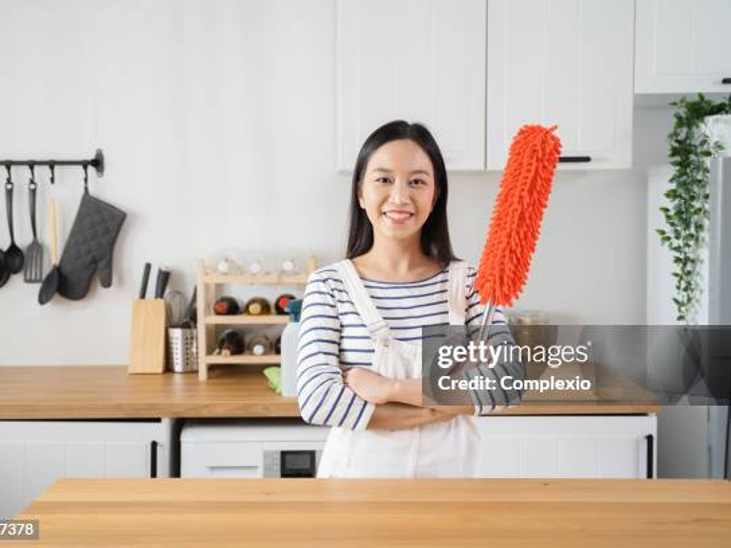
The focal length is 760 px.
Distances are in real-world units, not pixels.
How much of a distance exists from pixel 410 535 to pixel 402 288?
0.56m

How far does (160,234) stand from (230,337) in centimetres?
45

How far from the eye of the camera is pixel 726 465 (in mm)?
2155

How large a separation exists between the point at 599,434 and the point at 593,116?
922 millimetres

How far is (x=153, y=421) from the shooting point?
2.08 m

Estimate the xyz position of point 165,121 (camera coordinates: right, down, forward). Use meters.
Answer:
(-0.66, -0.51, 2.52)

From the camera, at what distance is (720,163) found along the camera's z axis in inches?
81.6

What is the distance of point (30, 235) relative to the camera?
8.27 feet

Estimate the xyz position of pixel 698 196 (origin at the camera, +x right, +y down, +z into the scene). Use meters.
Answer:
(0.97, -0.22, 2.24)

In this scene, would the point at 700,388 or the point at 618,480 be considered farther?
the point at 700,388

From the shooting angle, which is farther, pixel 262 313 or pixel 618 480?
pixel 262 313

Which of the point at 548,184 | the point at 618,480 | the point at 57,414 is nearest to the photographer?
the point at 548,184

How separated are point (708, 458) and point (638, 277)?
26.2 inches

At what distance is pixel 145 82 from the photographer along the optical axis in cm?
251

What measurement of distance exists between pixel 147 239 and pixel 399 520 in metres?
1.81

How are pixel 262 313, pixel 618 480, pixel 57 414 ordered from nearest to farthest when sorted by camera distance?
pixel 618 480 → pixel 57 414 → pixel 262 313

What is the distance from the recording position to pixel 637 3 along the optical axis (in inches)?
88.8

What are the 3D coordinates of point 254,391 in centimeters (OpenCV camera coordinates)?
(-31, 33, 215)

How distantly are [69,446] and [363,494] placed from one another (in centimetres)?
124

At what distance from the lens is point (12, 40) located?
249 cm

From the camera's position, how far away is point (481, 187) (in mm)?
2590

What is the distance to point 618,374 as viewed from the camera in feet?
7.98
